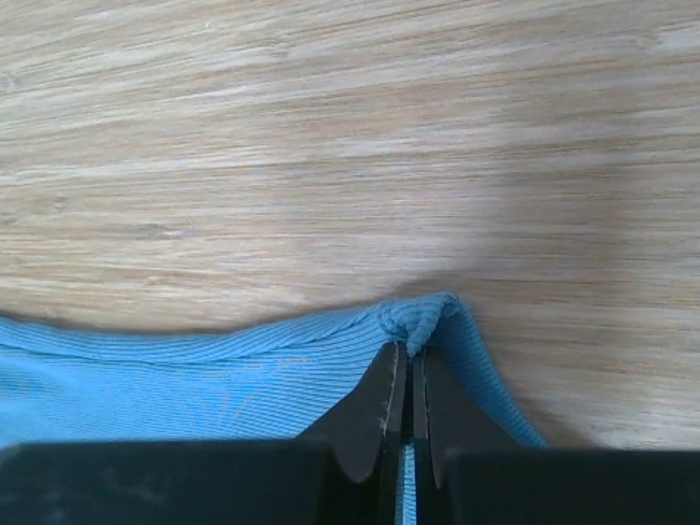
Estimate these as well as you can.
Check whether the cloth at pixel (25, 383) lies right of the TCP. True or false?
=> false
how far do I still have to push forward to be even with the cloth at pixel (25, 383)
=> ~43 mm
